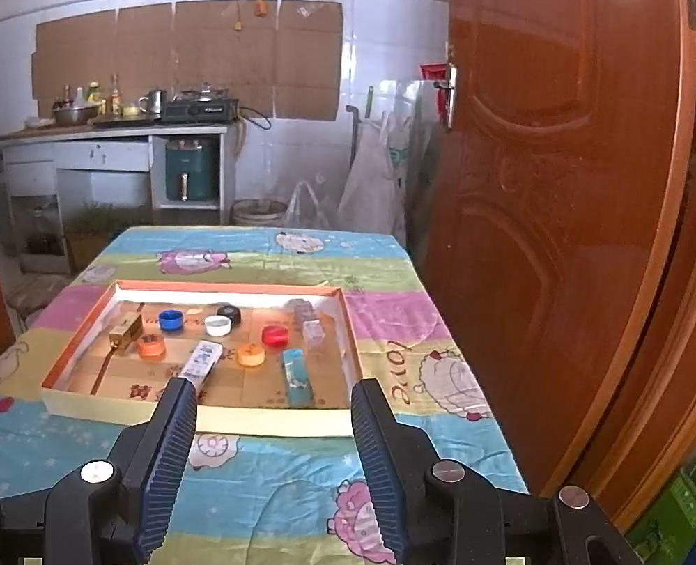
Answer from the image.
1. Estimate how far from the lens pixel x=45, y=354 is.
15.4 in
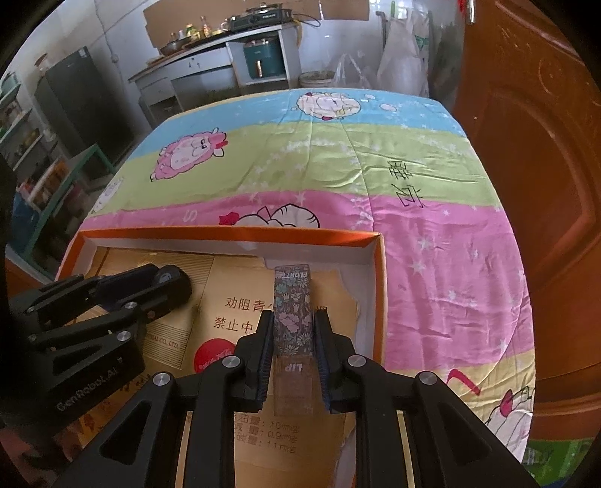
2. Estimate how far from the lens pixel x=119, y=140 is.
67.8 in
